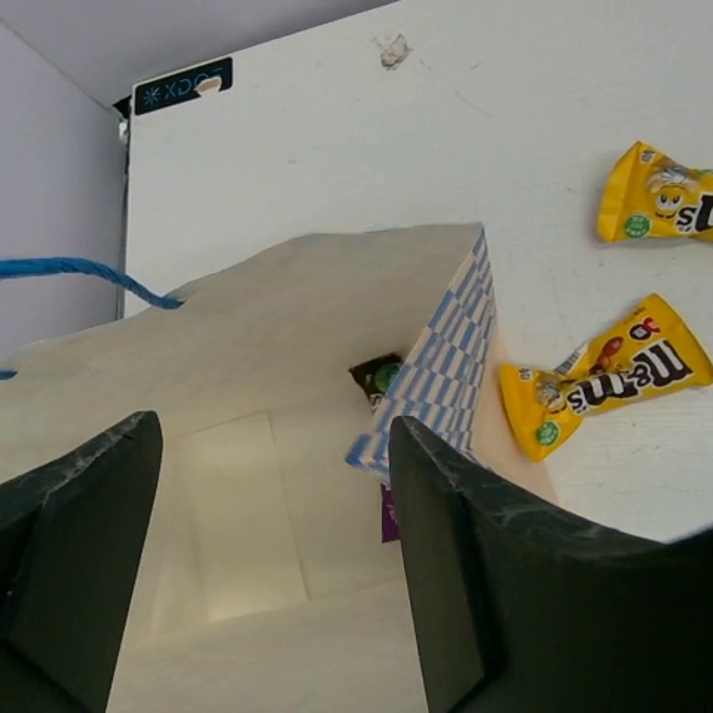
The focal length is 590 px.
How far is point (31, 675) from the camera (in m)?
0.081
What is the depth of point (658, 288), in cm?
38.3
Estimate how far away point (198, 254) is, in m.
0.528
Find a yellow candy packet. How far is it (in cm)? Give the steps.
Location: (649, 357)
Opposite edges: (508, 417), (692, 334)
Apparent size = sqrt((692 - 508)^2 + (417 - 334)^2) = 202 px
Physical size ≈ 12.3 cm
Distance = focal length * physical size / apparent size = 590 * 12.3 / 202 = 35.9 cm
